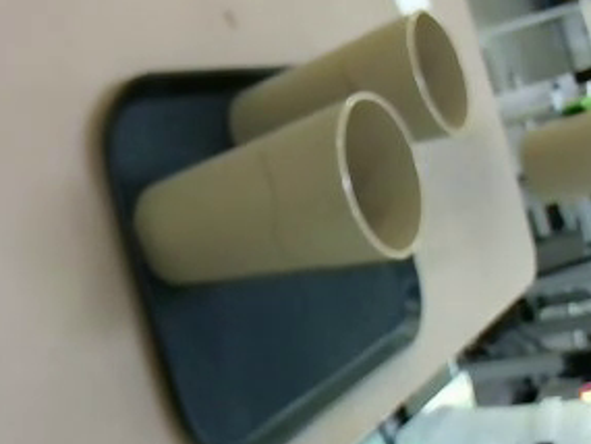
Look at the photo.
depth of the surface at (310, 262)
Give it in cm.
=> 39.3 cm
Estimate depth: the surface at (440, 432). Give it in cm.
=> 94.8 cm
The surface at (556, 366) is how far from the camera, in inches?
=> 95.7 in
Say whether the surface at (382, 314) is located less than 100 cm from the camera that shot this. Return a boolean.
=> true
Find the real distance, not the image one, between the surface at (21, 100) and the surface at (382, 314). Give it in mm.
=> 376 mm
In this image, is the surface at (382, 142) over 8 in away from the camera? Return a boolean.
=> true
